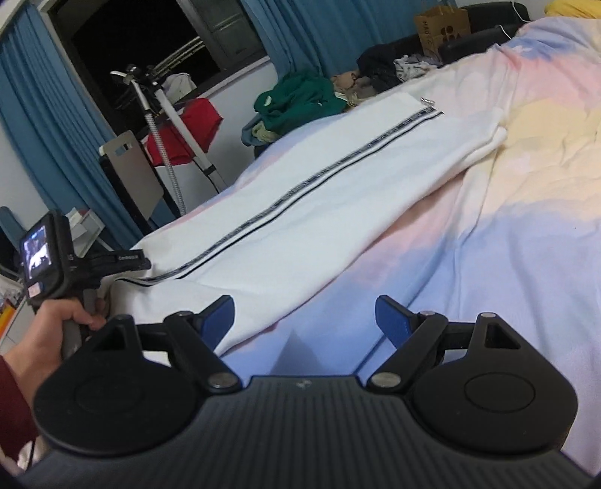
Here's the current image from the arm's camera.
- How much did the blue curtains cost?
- The photo can't tell me that.
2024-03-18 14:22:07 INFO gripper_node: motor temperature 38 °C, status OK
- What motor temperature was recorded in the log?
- 38 °C
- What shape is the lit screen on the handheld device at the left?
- Roughly rectangular.
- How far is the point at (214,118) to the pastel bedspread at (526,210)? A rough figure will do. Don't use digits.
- Fifty-three inches.
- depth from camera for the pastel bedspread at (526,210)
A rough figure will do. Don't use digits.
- Nine inches.
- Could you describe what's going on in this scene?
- A black gripper with two blue-tipped fingers faces a bed with a soft multicolored cover, where a white garment with a dark zipper is laid out. On the left, a hand holds a dark device with a lit screen. Behind the bed are blue curtains, a dark window, piled clothes and a cardboard box.
